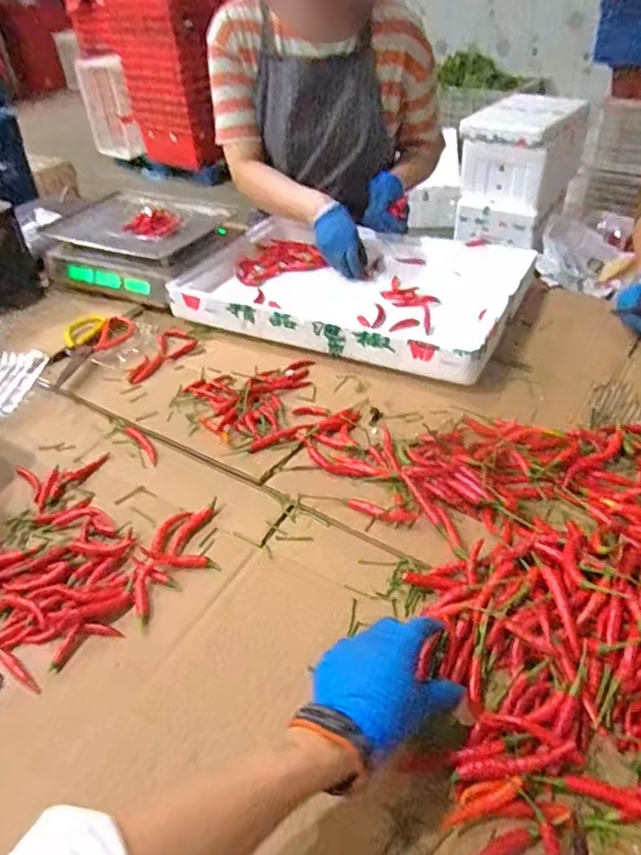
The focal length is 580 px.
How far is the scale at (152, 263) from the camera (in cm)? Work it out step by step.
Edge pixels: (44, 260), (239, 227)
Physical size ≈ 38.1 cm
Size in pixels = sqrt((239 - 44)^2 + (260 - 227)^2) = 198 px
Depth = focal length * physical size / size in pixels = 580 * 38.1 / 198 = 111.6 cm
